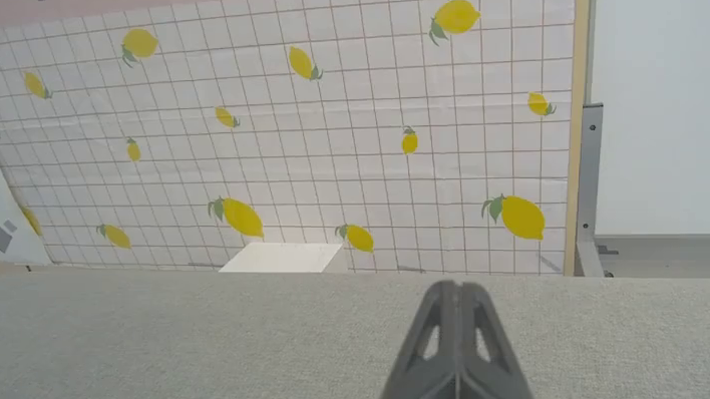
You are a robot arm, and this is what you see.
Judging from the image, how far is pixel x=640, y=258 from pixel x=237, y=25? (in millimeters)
about 955mm
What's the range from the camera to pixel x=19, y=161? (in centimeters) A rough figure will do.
about 124cm
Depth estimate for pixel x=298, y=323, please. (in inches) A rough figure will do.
about 16in
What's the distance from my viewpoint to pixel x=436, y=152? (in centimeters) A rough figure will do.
about 91cm
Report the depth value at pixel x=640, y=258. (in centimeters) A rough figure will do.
about 103cm
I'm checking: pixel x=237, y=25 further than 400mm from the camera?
yes
